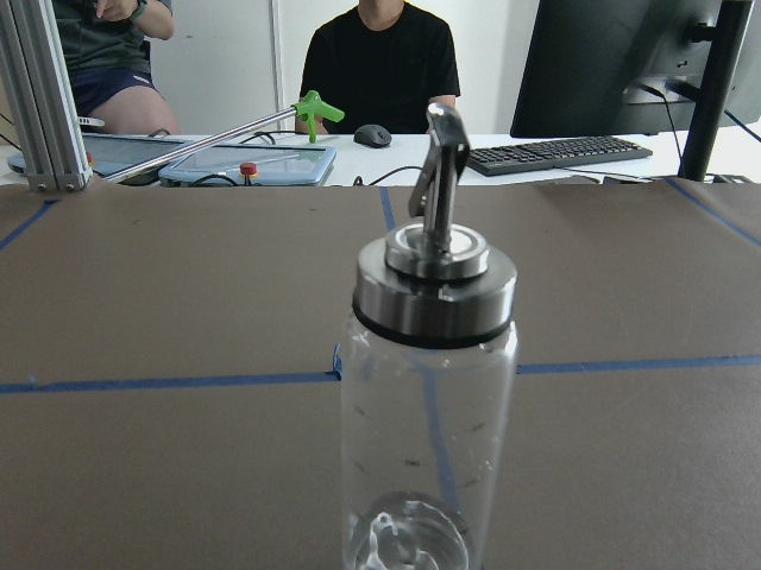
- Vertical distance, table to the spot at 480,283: 6.3in.
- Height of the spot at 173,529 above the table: 0.0in.
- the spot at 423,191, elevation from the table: 7.4in.
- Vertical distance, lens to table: 9.6in.
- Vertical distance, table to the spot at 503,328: 5.6in.
